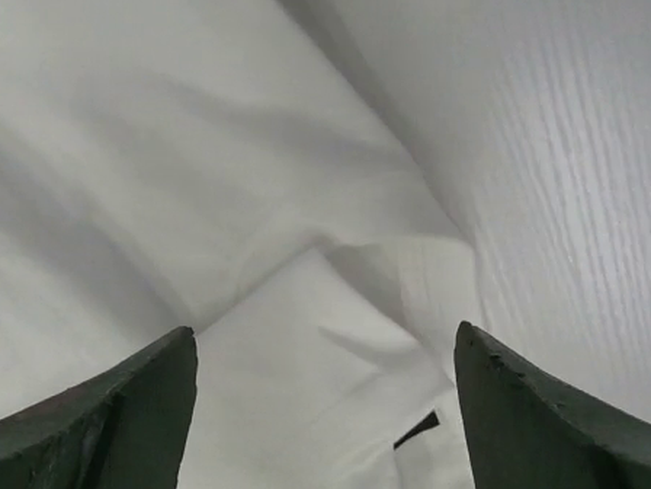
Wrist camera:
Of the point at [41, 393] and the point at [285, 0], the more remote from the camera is the point at [41, 393].
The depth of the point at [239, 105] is 22.5 cm.
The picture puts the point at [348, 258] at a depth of 23.4 cm.
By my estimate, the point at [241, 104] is 22.5 cm from the camera.
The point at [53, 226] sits 25.6 cm from the camera.
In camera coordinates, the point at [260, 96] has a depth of 22.3 cm.
